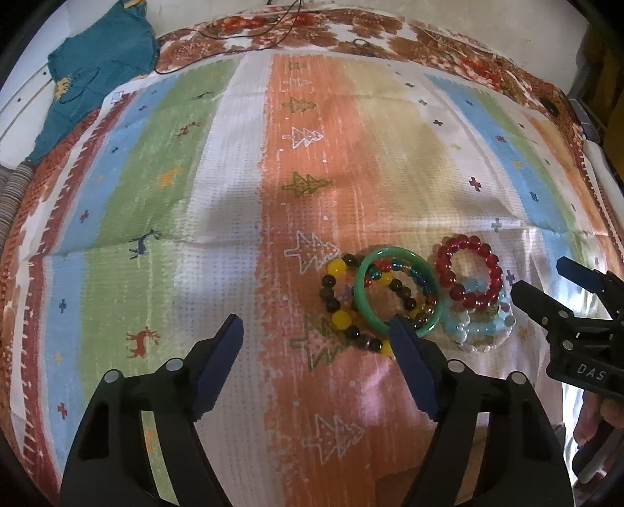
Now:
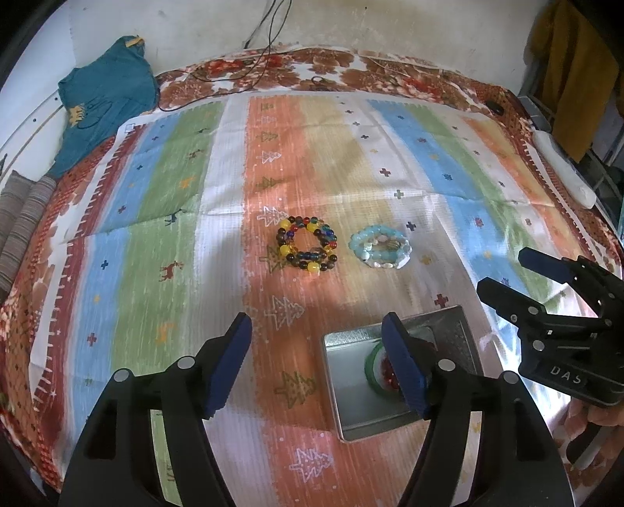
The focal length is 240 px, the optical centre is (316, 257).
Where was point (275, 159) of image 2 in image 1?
[314, 143]
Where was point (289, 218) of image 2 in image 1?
[345, 258]
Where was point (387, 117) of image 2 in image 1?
[456, 101]
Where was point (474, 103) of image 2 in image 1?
[531, 99]
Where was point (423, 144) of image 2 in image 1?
[503, 145]
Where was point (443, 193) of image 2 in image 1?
[537, 225]
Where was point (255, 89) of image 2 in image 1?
[280, 47]
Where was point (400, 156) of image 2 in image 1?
[485, 159]
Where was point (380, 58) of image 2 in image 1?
[431, 30]
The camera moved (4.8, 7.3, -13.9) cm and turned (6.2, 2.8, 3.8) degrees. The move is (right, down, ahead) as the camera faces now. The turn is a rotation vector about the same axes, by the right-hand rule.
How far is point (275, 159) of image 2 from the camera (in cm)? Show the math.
Same point in image 1: (314, 143)
Lens distortion: too large to triangulate
Estimated depth ~ 37.9 cm
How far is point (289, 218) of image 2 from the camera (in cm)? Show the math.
Same point in image 1: (345, 258)
Lens distortion: small
With the camera's turn undone = (345, 258) rotated by (-6.2, -2.8, -3.8) degrees = (334, 282)
Disparity in y = 282 - 218 = 64 px
Pixels from centre = 282 - 257 = 25 px
Depth = (focal length * move down - pixels from centre * move ahead) / disparity = (240 * 7.3 - 25 * (-13.9)) / 64 = (1752 - (-347.5)) / 64 = 2099.5 / 64 = 32.8 cm
